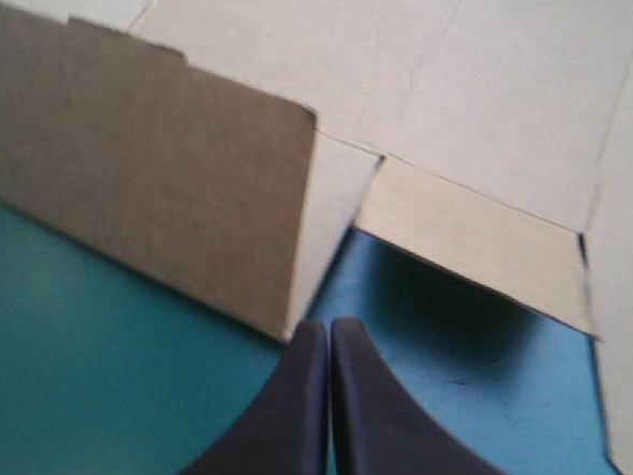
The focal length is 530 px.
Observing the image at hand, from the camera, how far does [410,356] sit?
0.23 m

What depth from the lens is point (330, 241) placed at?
26.0 cm

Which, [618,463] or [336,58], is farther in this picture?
[336,58]

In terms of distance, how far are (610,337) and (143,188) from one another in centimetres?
20.8

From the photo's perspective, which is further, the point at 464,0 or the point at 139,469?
the point at 464,0

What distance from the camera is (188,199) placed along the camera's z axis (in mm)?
216

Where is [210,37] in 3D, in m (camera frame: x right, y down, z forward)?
(-0.063, -0.120, 0.318)

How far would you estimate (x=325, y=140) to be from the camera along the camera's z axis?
0.28 metres

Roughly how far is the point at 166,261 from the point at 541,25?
24.3 centimetres

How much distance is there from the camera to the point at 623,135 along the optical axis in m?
0.27

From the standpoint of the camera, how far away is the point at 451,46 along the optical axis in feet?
0.99

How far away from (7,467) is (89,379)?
4.6 centimetres

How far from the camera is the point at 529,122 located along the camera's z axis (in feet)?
0.91

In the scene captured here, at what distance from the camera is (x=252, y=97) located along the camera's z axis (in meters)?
0.18

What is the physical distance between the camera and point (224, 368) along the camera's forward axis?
9.42 inches

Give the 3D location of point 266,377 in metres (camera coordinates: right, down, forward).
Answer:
(-0.022, 0.061, 0.236)

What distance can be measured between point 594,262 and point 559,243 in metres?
0.02

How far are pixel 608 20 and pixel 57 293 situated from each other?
12.88 inches

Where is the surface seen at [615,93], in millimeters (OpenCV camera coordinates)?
(157, -76, 280)

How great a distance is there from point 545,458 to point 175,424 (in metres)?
0.15
